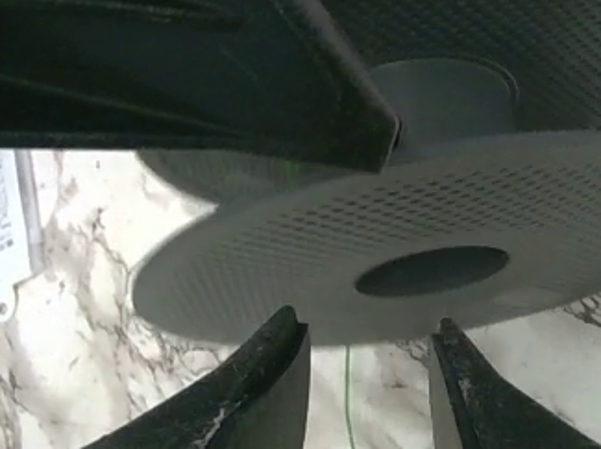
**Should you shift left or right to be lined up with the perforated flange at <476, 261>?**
Right for the perforated flange at <476, 261>.

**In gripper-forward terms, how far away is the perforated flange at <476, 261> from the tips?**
It's 55 millimeters.

